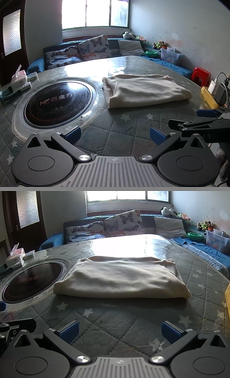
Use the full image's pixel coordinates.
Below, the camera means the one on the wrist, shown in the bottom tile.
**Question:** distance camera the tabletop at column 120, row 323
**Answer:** It's roughly 7.7 inches from the lens.

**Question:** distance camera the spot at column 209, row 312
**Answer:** It's roughly 7.6 inches from the lens.

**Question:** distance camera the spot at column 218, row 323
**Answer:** It's roughly 6.5 inches from the lens.

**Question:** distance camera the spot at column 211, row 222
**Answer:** It's roughly 62.1 inches from the lens.

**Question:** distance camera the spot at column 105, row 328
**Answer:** It's roughly 7.5 inches from the lens.

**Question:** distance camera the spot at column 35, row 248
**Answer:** It's roughly 86.2 inches from the lens.

